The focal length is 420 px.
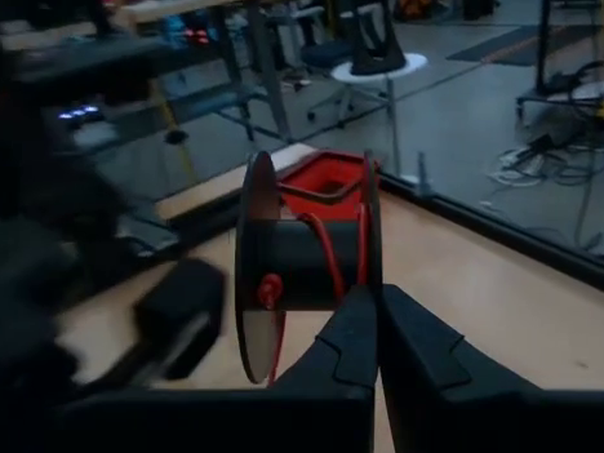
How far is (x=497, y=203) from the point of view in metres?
1.853

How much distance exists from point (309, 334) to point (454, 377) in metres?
0.359

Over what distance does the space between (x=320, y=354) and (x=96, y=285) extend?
53.5 centimetres

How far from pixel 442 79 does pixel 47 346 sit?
3811mm

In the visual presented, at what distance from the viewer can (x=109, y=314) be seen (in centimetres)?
49.9

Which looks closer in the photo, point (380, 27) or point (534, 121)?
point (380, 27)

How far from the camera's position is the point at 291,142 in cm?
280.6

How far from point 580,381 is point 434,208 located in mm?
272

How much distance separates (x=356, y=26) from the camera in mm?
1712

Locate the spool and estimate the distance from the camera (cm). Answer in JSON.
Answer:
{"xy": [296, 260], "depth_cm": 12.0}

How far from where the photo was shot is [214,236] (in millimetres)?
594

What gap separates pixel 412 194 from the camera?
0.557 meters

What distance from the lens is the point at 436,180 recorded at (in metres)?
2.139

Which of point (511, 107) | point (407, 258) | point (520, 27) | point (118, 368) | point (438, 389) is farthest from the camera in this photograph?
point (520, 27)

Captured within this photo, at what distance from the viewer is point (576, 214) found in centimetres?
166.6

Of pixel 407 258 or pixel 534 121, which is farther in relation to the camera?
pixel 534 121

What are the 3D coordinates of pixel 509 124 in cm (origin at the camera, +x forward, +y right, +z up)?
(251.2, 129.3, 63.6)

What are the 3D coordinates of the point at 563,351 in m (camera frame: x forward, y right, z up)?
(0.328, 0.217, -0.104)
